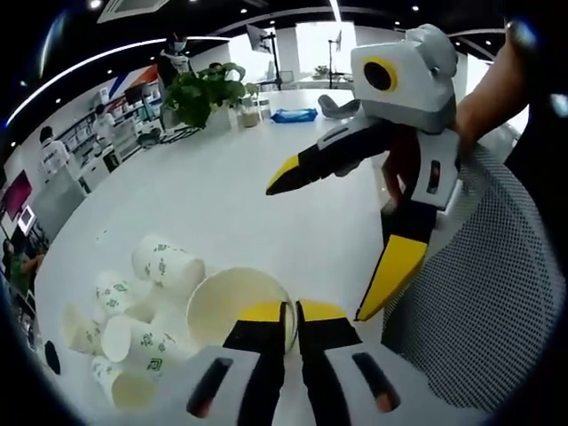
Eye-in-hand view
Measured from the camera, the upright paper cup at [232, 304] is 12 cm away.
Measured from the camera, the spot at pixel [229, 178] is 39 cm away.
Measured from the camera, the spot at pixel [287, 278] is 21 cm away.
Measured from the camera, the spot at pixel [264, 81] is 175 cm away.
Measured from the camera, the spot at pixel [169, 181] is 43 cm away.
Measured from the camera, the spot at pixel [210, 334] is 10 cm away.
